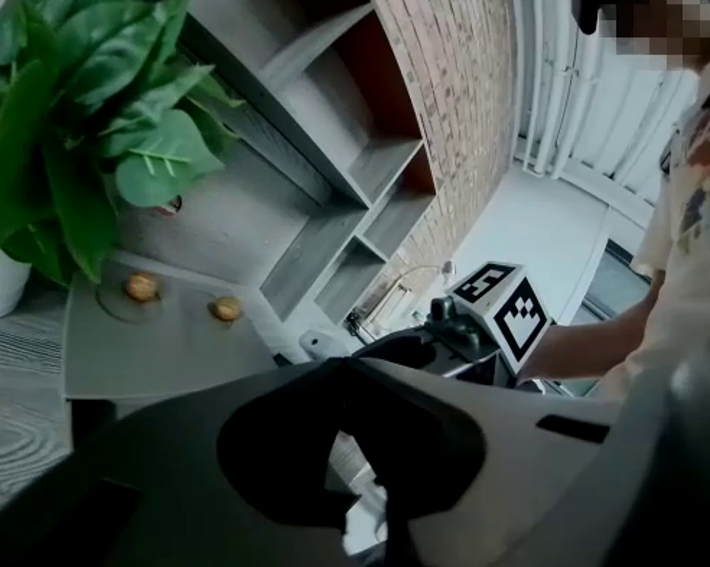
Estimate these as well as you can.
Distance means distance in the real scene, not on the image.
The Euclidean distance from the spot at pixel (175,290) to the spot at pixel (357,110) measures 51.4 centimeters.
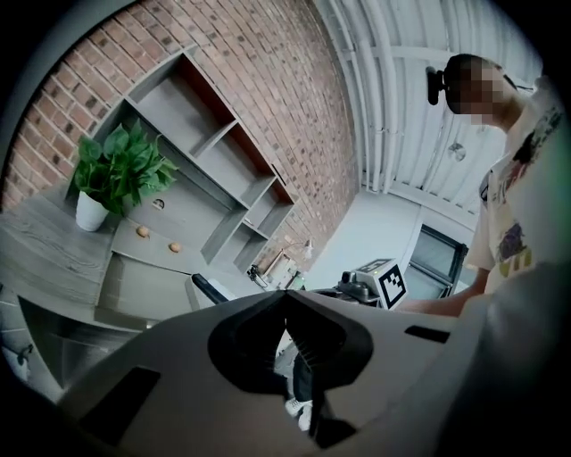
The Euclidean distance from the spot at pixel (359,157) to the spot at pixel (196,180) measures 202.0 centimeters.
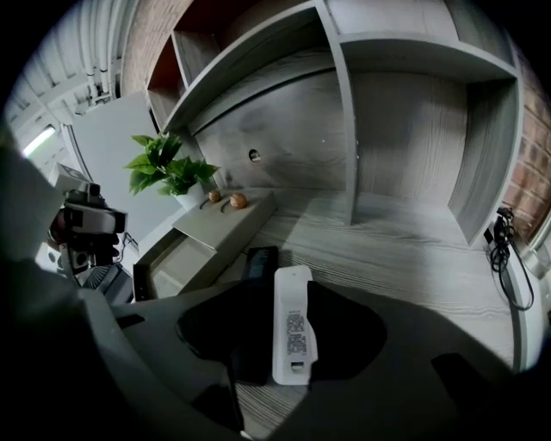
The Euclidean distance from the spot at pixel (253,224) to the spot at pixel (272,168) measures 22.7 centimeters.
